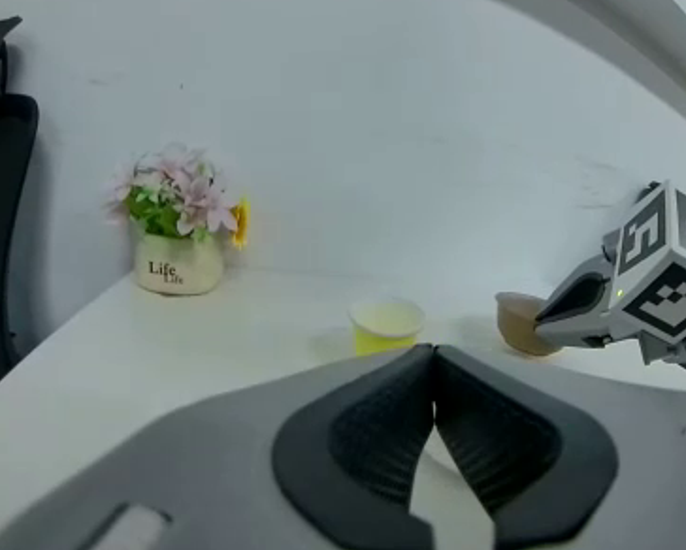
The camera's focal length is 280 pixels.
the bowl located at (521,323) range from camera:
289 mm
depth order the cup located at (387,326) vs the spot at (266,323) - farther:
the spot at (266,323)
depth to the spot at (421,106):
416 mm
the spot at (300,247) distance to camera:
510 mm
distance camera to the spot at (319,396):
84 mm
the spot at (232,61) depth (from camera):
386 mm
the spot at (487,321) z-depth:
419 mm
